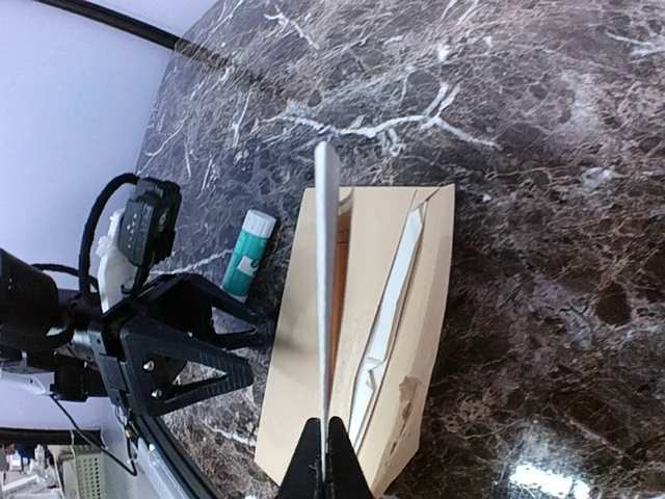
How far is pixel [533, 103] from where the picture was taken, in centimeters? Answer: Approx. 14.5 centimeters
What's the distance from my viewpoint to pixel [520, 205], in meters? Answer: Approx. 0.147 meters
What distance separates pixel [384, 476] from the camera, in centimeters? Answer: Approx. 16.6 centimeters
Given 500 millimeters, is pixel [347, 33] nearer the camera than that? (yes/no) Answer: Yes
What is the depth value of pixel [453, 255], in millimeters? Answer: Approx. 168 millimeters
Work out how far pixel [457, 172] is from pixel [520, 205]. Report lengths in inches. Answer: Approx. 1.5 inches
